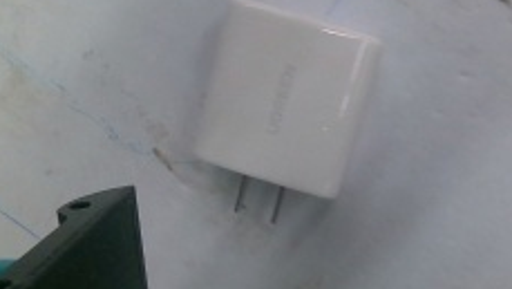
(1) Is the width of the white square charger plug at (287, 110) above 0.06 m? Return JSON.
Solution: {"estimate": false}
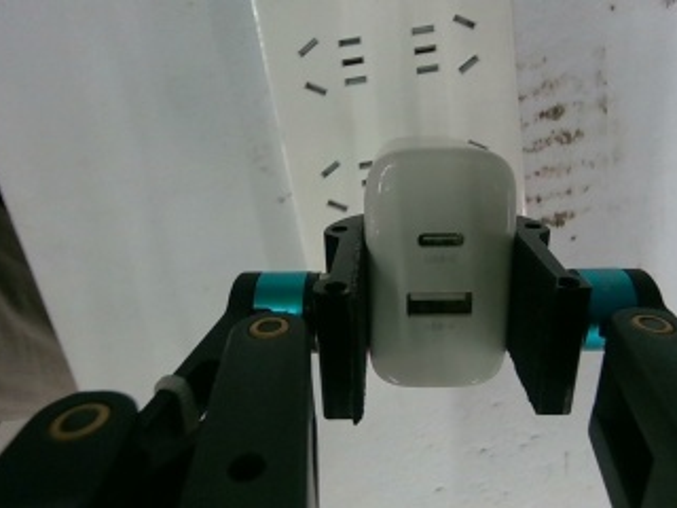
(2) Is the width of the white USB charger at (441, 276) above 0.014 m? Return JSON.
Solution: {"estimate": true}
